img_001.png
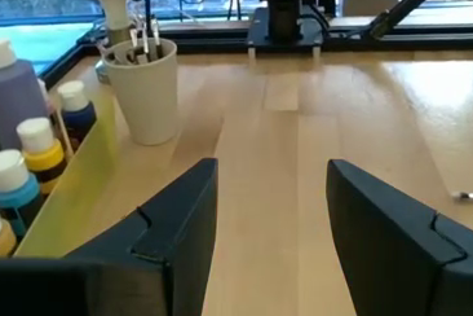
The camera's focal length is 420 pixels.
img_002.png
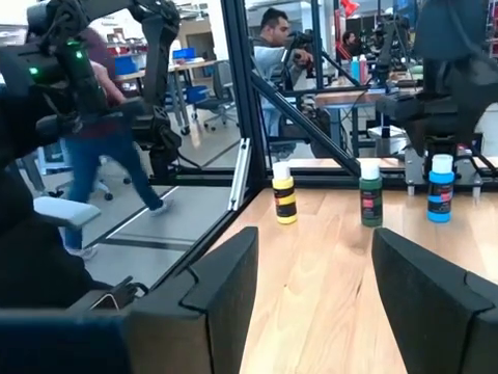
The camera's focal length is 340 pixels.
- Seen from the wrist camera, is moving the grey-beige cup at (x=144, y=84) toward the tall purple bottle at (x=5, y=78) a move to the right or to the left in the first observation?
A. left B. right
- A. left
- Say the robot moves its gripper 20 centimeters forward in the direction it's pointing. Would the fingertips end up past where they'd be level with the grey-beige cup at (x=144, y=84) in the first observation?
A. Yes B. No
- B. No
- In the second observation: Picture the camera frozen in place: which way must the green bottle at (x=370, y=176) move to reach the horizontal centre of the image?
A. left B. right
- A. left
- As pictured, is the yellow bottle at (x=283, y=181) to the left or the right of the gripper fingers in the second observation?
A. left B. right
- A. left
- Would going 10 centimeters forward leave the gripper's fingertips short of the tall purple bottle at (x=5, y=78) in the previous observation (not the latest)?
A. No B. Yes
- B. Yes
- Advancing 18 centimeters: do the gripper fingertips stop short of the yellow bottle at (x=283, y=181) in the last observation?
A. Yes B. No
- A. Yes
